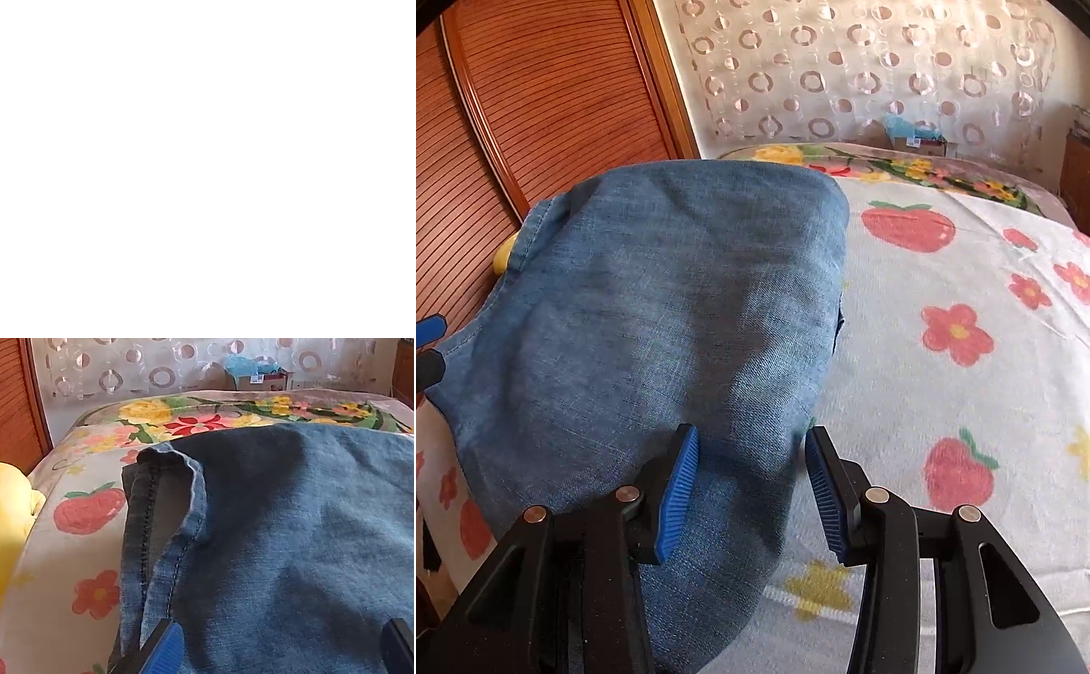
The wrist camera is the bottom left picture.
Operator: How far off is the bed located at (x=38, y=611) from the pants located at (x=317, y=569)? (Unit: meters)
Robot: about 0.205 metres
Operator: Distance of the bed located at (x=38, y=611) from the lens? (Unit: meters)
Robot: about 0.223 metres
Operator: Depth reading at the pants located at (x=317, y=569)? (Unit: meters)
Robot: about 0.175 metres
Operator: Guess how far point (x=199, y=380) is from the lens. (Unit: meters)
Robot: about 2.024 metres
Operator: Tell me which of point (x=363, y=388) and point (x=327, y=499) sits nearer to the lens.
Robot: point (x=327, y=499)
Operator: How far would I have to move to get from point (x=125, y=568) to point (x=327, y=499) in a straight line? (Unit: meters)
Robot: about 0.137 metres
